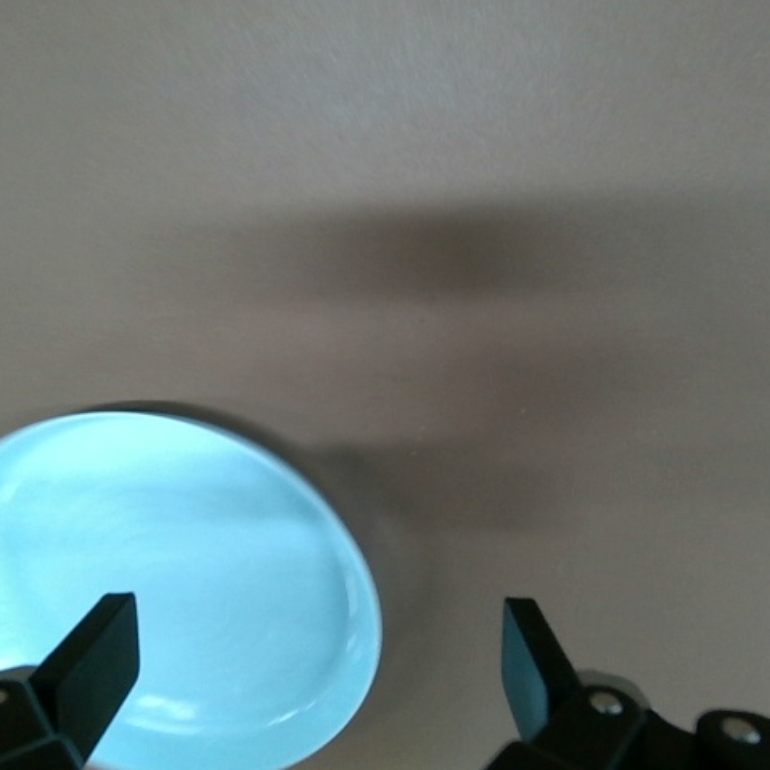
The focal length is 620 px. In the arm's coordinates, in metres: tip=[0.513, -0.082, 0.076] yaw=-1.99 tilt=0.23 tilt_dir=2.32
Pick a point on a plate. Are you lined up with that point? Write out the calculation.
Plate: pixel (86, 505)
Going straight down, the gripper lands at: (357, 466)
Gap right in the picture ≈ -0.115 m
Gap up in the picture ≈ -0.020 m
Picture right, in the arm's axes = (cos(yaw), sin(yaw)) = (cos(-1.99), sin(-1.99)) = (-0.407, -0.913)
Picture up, in the arm's axes = (-sin(yaw), cos(yaw)) = (0.913, -0.407)
Move = gap right × picture right + gap up × picture up = -0.115 × (-0.407, -0.913) + (-0.020) × (0.913, -0.407) = (0.029, 0.113) m
New position = tip + move = (0.513, -0.082) + (0.029, 0.113) = (0.542, 0.031) m
Length of the move = √(0.029² + 0.113²) = 0.117 m
Lined up (within 0.02 m)? 0.117 ≥ 0.02, so no
